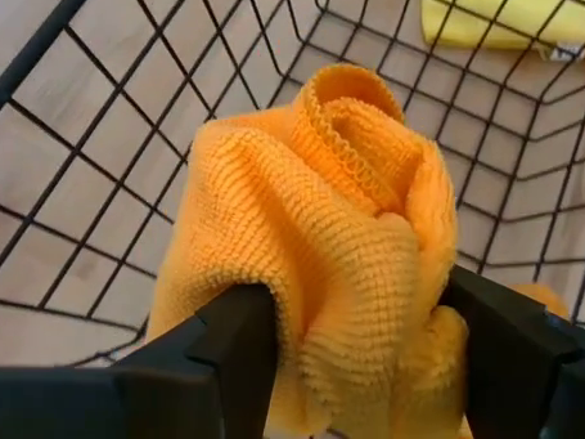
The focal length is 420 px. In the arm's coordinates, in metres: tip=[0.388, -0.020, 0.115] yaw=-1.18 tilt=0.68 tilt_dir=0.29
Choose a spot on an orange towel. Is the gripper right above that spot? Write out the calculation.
Orange towel: at (337, 233)
Where the gripper would land: (352, 284)
Error right in the picture ≈ -0.009 m
Error up in the picture ≈ 0.005 m
Picture right, in the arm's axes = (cos(yaw), sin(yaw)) = (cos(-1.18), sin(-1.18)) = (0.381, -0.925)
Picture up, in the arm's axes = (-sin(yaw), cos(yaw)) = (0.925, 0.381)
Move = error right * picture right + error up * picture up = -0.009 * (0.381, -0.925) + 0.005 * (0.925, 0.381) = (0.001, 0.010) m
New position = tip + move = (0.388, -0.020) + (0.001, 0.010) = (0.389, -0.010) m
Distance to move = sqrt(0.001^2 + 0.010^2) = 0.010 m
Lined up (within 0.02 m)? 0.010 < 0.02, so yes
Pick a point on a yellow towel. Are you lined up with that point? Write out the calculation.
Yellow towel: at (531, 7)
Where the gripper would land: (352, 284)
Error right in the picture ≈ 0.139 m
Error up in the picture ≈ 0.196 m
Picture right, in the arm's axes = (cos(yaw), sin(yaw)) = (cos(-1.18), sin(-1.18)) = (0.381, -0.925)
Picture up, in the arm's axes = (-sin(yaw), cos(yaw)) = (0.925, 0.381)
Move = error right * picture right + error up * picture up = 0.139 * (0.381, -0.925) + 0.196 * (0.925, 0.381) = (0.234, -0.054) m
New position = tip + move = (0.388, -0.020) + (0.234, -0.054) = (0.622, -0.074) m
Distance to move = sqrt(0.234^2 + (-0.054)^2) = 0.240 m
Lined up (within 0.02 m)? 0.240 >= 0.02, so no
